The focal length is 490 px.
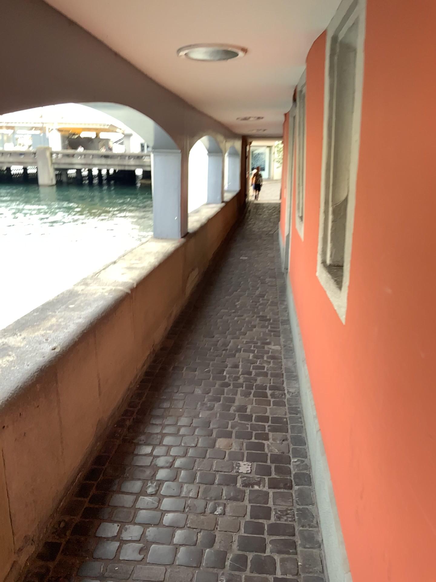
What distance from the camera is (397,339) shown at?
1024 millimetres

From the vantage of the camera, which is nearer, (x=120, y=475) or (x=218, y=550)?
(x=218, y=550)

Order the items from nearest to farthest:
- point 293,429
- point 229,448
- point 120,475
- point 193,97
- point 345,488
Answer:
point 345,488
point 120,475
point 229,448
point 293,429
point 193,97

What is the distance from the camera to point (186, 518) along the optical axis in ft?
6.70

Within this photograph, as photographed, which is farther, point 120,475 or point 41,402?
point 120,475

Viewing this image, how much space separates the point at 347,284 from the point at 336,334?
27 cm

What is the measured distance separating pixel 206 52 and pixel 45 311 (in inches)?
65.1

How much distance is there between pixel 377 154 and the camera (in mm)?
1241

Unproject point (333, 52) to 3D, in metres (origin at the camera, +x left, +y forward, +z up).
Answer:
(-0.52, 2.18, 1.04)

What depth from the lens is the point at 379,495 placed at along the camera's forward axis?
1.13m

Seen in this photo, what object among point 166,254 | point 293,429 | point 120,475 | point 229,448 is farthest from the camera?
point 166,254

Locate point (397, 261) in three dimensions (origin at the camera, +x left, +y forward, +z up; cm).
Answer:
(-38, 103, 5)

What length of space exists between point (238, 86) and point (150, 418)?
106 inches

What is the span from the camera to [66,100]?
6.70 ft

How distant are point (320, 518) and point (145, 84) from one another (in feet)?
8.88

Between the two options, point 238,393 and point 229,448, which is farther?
point 238,393

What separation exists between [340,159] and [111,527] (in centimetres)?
186

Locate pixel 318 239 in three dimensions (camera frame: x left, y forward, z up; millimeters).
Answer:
(-531, 2557, 241)

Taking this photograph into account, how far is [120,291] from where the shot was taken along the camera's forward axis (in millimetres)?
3006

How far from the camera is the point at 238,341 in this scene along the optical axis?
3.97 m

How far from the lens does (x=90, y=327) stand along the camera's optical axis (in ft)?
7.93

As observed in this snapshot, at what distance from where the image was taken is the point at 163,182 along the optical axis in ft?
15.9

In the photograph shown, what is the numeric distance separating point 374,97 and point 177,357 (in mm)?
2717
